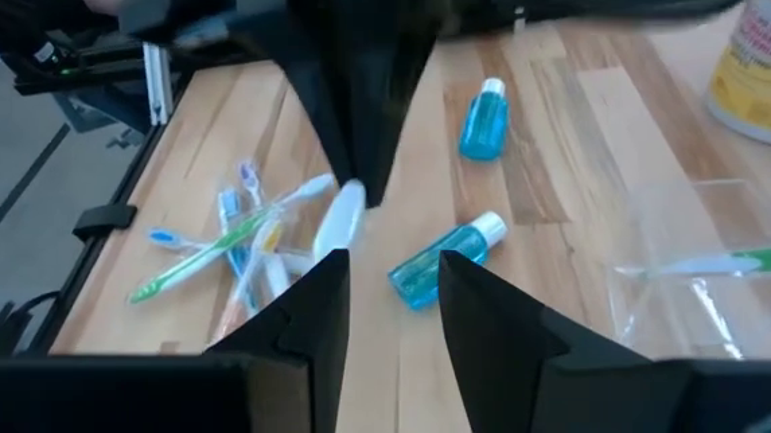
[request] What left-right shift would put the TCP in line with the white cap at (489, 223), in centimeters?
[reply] Laterally, the white cap at (489, 223) lies away from the gripper tips by 8.7cm to the right.
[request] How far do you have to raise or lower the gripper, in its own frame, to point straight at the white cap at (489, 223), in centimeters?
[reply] The up/down offset of the white cap at (489, 223) from the tool axis, in the end effector's frame, is 7.6cm down.
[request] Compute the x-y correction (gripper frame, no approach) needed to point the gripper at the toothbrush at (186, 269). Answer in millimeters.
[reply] The sideways and vertical offset from the gripper's axis to the toothbrush at (186, 269) is 142mm to the left and 122mm down.
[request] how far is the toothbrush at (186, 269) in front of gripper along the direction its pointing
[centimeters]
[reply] The forward distance from the fingertips along the tool axis to the toothbrush at (186, 269) is 20.4cm.
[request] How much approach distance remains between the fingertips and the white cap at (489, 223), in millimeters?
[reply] The forward offset of the white cap at (489, 223) from the gripper's fingertips along the tool axis is 190mm.
